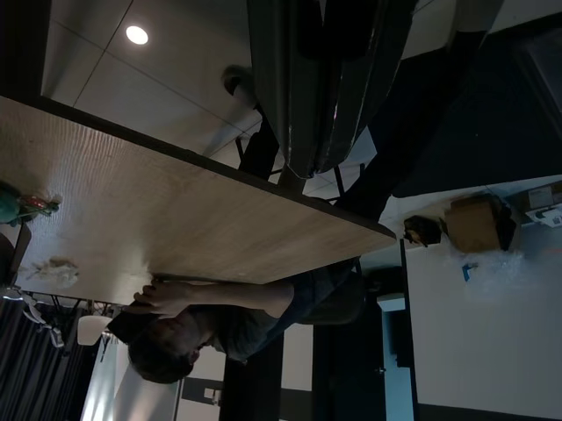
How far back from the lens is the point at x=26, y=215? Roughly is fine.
Estimated at 511 millimeters.

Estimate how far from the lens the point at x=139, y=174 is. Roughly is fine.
The camera is 396 millimeters from the point at x=139, y=174.

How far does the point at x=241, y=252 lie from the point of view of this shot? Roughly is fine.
Depth: 647 millimeters.

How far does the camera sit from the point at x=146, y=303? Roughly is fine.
It's 856 millimeters away.

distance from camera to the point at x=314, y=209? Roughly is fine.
Somewhere near 460 millimeters.

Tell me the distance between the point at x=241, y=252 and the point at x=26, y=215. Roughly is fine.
It comes to 335 millimeters.

